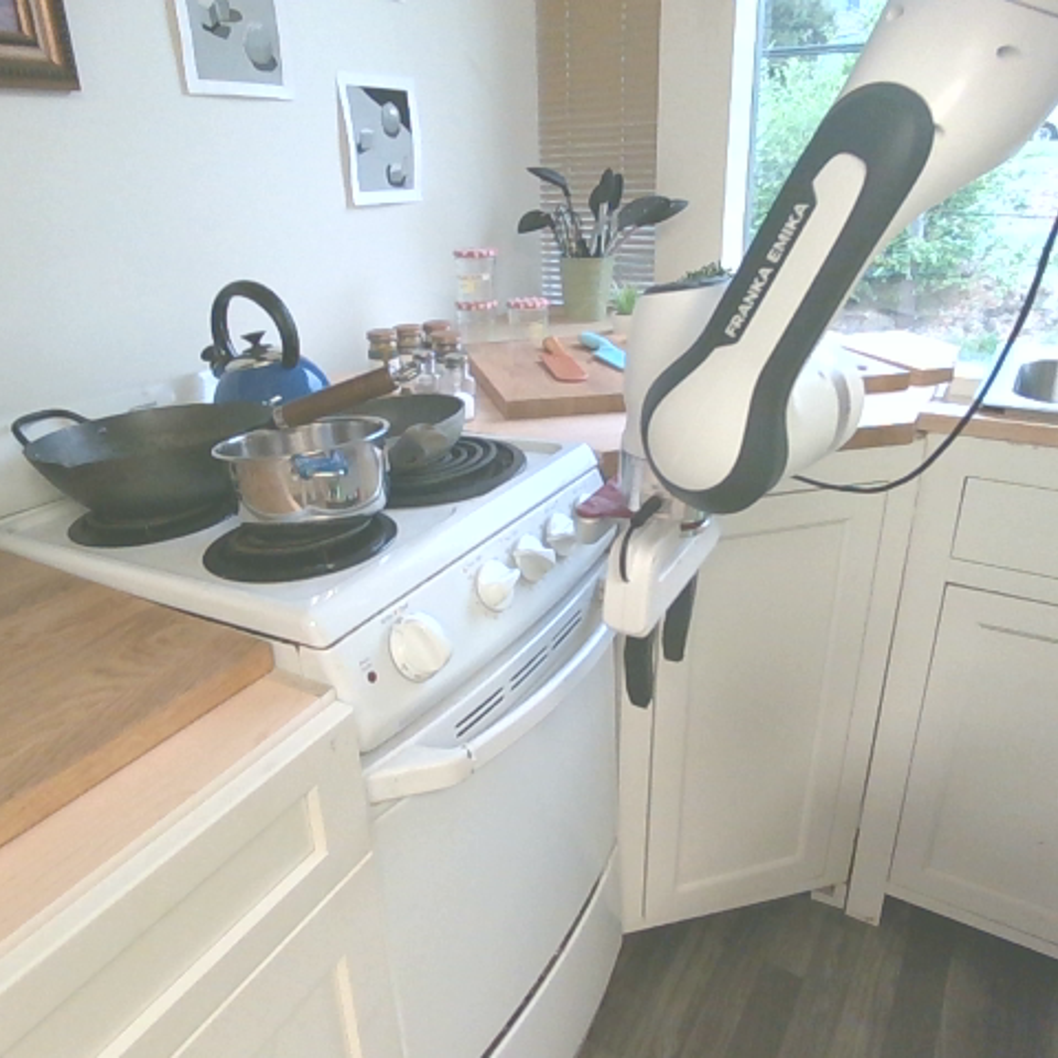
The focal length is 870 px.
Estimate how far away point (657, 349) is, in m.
0.62
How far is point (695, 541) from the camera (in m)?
0.73
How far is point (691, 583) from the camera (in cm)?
77.1
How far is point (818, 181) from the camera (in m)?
0.46
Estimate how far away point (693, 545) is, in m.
0.73
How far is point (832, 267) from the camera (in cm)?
46.3
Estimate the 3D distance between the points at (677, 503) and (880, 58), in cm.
31.5
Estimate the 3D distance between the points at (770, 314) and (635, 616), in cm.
24.8
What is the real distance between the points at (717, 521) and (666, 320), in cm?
23.4
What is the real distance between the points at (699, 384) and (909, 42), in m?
0.20
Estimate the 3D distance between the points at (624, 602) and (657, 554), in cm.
4.4
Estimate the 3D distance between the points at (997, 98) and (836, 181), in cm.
8.2
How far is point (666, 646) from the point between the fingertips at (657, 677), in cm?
4.1
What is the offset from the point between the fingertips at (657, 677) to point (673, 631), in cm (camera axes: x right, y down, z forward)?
1.8, -3.9, 2.2
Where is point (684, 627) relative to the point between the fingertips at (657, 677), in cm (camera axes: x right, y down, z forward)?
2.7, -4.4, 1.4
